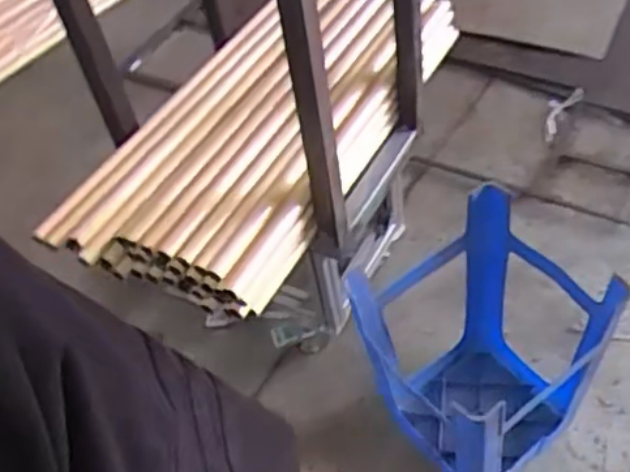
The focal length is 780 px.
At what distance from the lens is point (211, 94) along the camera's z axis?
176.4 centimetres

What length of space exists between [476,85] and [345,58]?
44.2 centimetres

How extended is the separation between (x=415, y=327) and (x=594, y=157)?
0.750 m

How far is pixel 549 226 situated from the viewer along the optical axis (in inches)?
72.29

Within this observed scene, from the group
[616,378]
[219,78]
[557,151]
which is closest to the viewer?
[616,378]

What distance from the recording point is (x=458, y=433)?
4.715 feet

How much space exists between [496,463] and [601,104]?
4.146 feet

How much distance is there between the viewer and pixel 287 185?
129.5 cm

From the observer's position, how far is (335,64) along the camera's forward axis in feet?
6.388

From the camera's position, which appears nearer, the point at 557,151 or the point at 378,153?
the point at 378,153

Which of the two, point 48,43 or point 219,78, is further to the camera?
point 48,43

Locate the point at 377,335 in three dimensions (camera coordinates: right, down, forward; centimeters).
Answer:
(10.3, 16.3, 127.7)

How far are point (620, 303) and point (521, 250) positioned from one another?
0.270 metres

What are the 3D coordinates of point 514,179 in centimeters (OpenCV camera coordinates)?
(50.7, -14.5, 194.2)

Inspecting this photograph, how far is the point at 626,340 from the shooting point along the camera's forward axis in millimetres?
1584

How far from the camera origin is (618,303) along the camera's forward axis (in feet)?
3.714

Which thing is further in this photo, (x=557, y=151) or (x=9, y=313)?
(x=557, y=151)

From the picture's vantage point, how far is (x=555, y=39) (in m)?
2.557

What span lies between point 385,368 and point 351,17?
2.938 ft

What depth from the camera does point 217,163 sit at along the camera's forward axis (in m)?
1.716

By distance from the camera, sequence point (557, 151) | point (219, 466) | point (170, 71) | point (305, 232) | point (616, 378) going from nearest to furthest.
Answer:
1. point (219, 466)
2. point (305, 232)
3. point (616, 378)
4. point (557, 151)
5. point (170, 71)

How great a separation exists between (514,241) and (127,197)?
0.944m

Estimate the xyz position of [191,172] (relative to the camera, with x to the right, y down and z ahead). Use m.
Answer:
(-0.270, -0.140, 1.770)
